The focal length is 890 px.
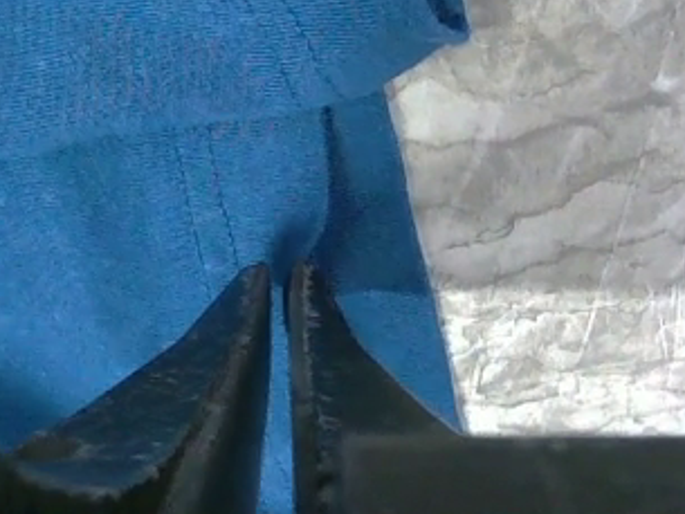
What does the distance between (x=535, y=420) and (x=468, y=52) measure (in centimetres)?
7.5

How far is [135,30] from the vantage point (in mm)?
128

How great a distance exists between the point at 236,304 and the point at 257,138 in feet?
0.100

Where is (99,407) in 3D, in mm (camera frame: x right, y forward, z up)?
(-24, 89, -15)

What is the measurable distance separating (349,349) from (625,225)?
0.197 feet

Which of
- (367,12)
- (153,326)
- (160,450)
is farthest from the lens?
(153,326)

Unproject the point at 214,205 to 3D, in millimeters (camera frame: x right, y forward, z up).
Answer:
(-22, 151, 9)

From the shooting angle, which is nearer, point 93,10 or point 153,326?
point 93,10

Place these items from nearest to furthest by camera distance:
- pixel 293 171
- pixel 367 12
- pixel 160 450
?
pixel 160 450 < pixel 367 12 < pixel 293 171

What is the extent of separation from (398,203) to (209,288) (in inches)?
1.57

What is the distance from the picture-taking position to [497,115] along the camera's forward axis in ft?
0.443

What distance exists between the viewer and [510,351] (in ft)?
0.528

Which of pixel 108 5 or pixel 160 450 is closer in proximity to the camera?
pixel 160 450

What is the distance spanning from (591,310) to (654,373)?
0.018 meters

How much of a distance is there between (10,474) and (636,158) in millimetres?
120

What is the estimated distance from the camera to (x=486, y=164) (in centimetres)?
14.0

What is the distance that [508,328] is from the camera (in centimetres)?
15.8

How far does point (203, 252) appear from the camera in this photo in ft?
0.515

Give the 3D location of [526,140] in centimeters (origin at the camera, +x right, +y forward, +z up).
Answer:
(2.9, 13.7, 1.8)

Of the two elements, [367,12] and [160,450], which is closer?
[160,450]

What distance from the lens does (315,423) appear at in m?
0.085

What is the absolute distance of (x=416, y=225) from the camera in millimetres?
148

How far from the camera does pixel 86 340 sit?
176mm
